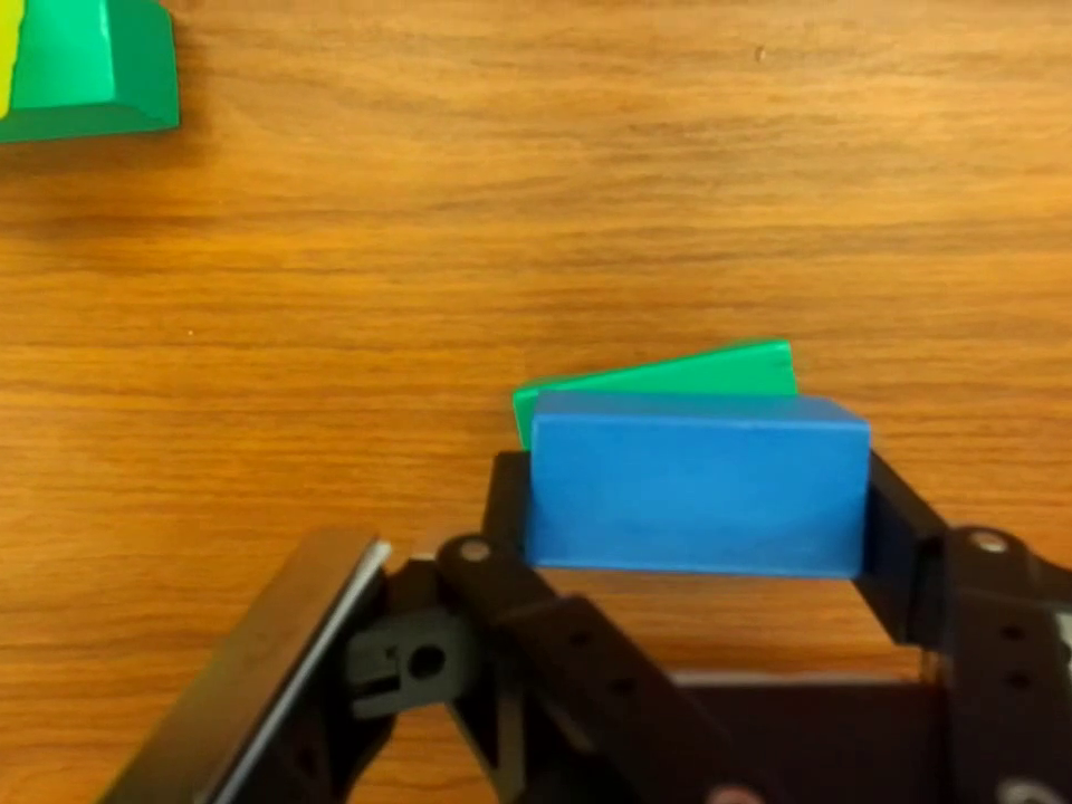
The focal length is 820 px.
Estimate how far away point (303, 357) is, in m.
0.21
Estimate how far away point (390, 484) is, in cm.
21.3
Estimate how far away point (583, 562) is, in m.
0.15
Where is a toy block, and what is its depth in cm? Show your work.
Pixel: (697, 486)
Edge pixels: (529, 477), (866, 489)
Size in pixels = √((866 − 529)² + (489 − 477)²) = 337 px
Real size ≈ 6.1 cm
Depth = focal length × real size / size in pixels = 820 × 6.1 / 337 = 14.8 cm
